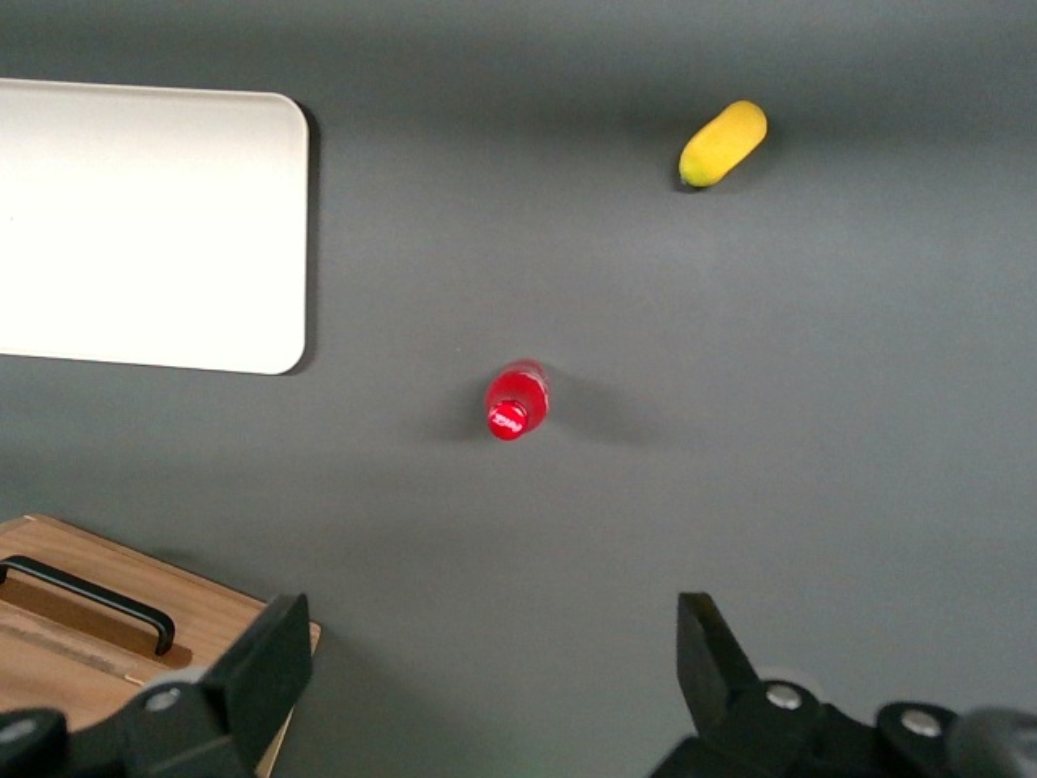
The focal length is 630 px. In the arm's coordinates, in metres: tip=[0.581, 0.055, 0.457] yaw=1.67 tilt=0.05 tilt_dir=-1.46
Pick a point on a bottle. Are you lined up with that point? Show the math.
Bottle: pixel (516, 396)
Going straight down, the gripper lands at: (538, 400)
Error right in the picture ≈ -0.015 m
Error up in the picture ≈ 0.008 m
Picture right, in the arm's axes = (cos(yaw), sin(yaw)) = (cos(1.67), sin(1.67)) = (-0.099, 0.995)
Picture up, in the arm's axes = (-sin(yaw), cos(yaw)) = (-0.995, -0.099)
Move = error right · picture right + error up · picture up = -0.015 · (-0.099, 0.995) + 0.008 · (-0.995, -0.099) = (-0.006, -0.016) m
New position = tip + move = (0.581, 0.055) + (-0.006, -0.016) = (0.575, 0.039) m
Distance to move = √((-0.006)² + (-0.016)²) = 0.017 m
Lined up (within 0.02 m)? 0.017 < 0.02, so yes
